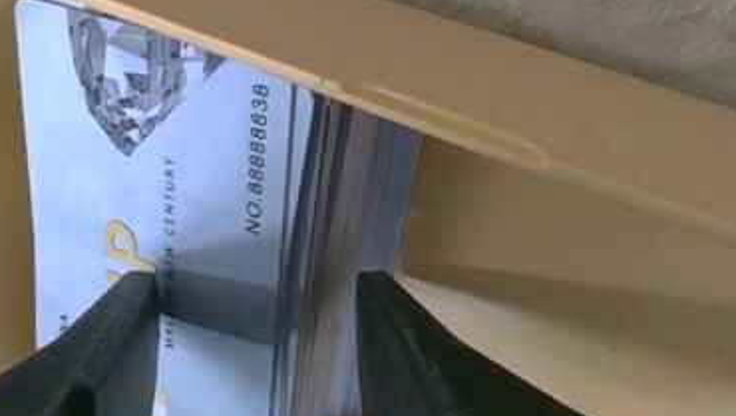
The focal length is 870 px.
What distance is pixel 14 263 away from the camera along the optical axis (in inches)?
6.70

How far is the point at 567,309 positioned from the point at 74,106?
0.089 m

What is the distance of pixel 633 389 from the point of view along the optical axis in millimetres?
151

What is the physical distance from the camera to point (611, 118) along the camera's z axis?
0.109 m

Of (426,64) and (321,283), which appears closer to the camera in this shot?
(426,64)

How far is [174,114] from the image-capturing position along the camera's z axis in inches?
5.14

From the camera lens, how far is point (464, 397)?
9.2cm

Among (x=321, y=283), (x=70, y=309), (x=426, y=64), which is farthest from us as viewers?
(x=70, y=309)

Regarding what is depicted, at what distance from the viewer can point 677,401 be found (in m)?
0.148

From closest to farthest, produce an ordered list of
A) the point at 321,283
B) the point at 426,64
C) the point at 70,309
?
the point at 426,64
the point at 321,283
the point at 70,309

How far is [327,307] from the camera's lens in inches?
5.76

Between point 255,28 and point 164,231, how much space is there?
0.144 feet

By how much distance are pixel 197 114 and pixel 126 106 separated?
0.047 ft

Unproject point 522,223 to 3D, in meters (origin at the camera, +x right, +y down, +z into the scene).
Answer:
(0.025, 0.003, 0.147)

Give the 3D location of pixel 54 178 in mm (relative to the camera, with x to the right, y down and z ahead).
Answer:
(-56, -5, 149)

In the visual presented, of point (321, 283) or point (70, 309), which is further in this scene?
point (70, 309)

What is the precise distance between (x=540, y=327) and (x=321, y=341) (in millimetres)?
38

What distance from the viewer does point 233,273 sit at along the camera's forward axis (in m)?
0.139

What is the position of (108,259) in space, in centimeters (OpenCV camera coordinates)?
(-4.7, 0.9, 15.2)

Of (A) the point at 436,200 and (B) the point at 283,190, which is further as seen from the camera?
(A) the point at 436,200

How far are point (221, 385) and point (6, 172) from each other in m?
0.059

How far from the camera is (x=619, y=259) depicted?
14.2cm

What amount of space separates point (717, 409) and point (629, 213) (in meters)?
0.035
